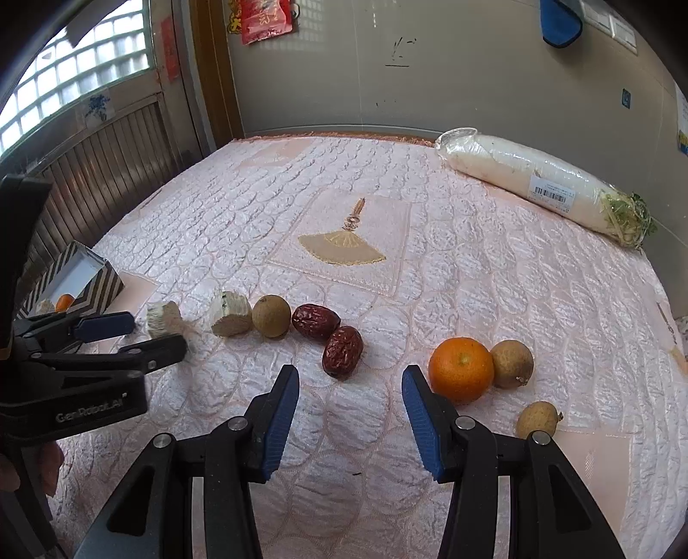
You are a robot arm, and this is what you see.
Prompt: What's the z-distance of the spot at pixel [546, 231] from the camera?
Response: Approximately 21.7 centimeters.

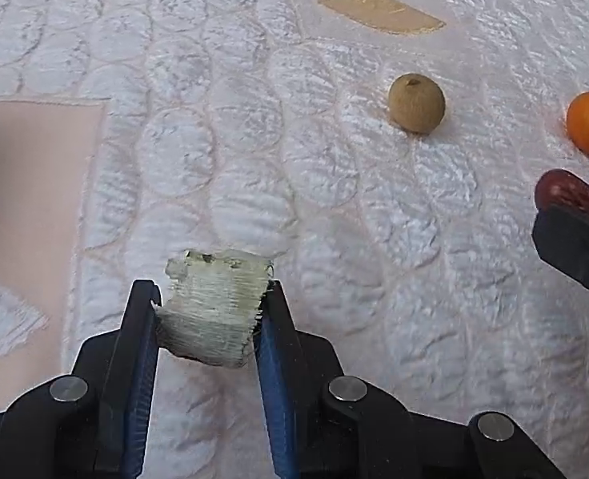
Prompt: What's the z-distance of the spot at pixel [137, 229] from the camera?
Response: Approximately 15.8 centimeters.

